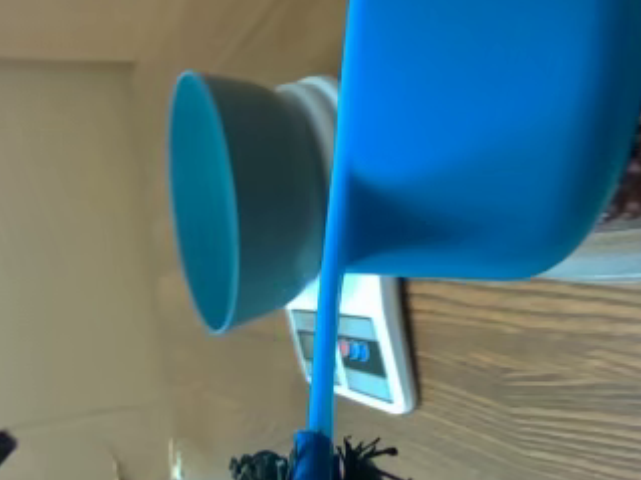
Is the separation between the spot at pixel (360,384) and the camera under 30cm? Write 1 for yes and 0 for no.
0
Please determine how far apart the spot at pixel (75,406) and the spot at pixel (17,91) are. Reply in plain English.
It comes to 53.4cm.
I want to know how far the spot at pixel (449,408) is from the spot at pixel (360,384). Reply in plain English.
About 7.9cm apart.
Compute the depth of the spot at pixel (151,436) in camera coordinates. Reply in plain English.
It's about 118.7cm away.
